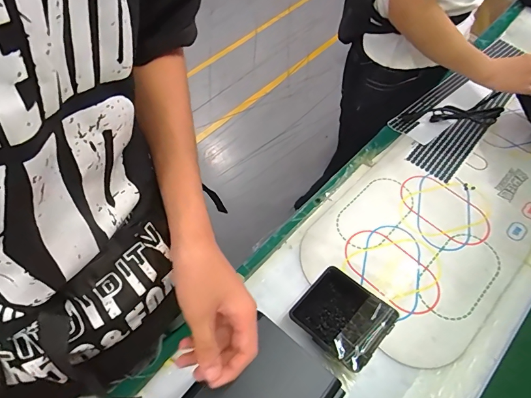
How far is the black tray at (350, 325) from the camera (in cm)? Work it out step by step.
Edges: (307, 290), (377, 347)
Actual span ≈ 15.1 cm
Span in the image = √((377 - 307)² + (347 - 290)²) = 90 px
Focal length ≈ 370 px
Distance = focal length · actual span / span in the image = 370 · 15.1 / 90 = 62.1 cm
